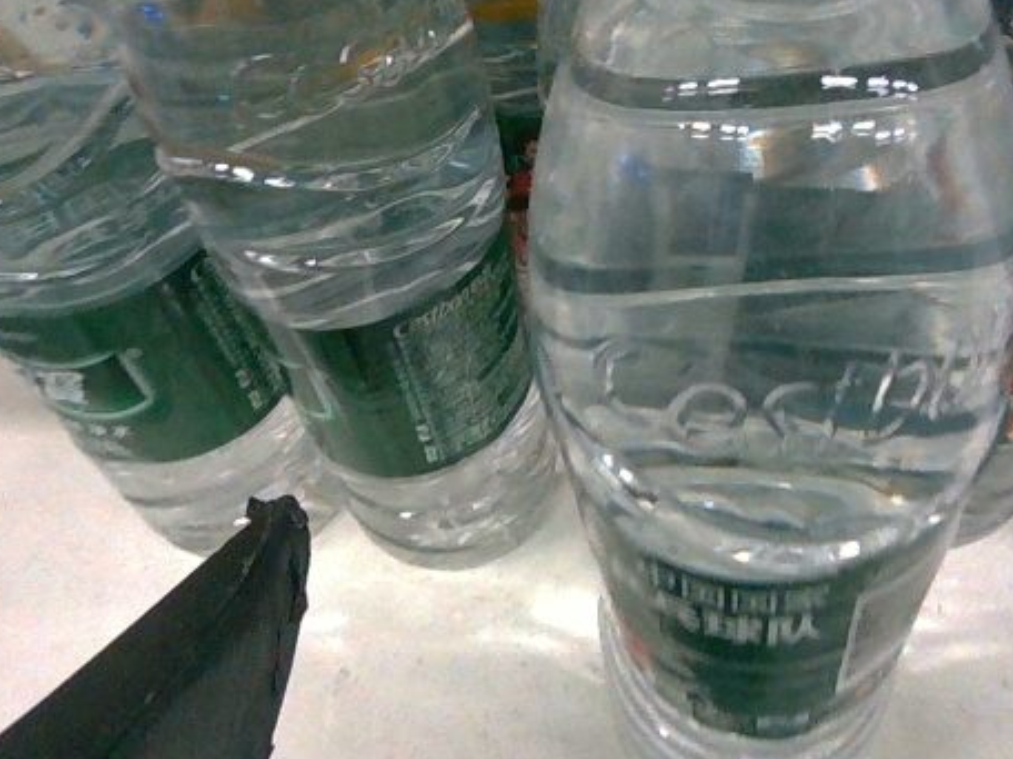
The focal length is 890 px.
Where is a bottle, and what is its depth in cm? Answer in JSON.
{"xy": [301, 47], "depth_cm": 13.7}
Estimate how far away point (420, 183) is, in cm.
15.7
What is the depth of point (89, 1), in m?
0.15
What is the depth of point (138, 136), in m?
0.16
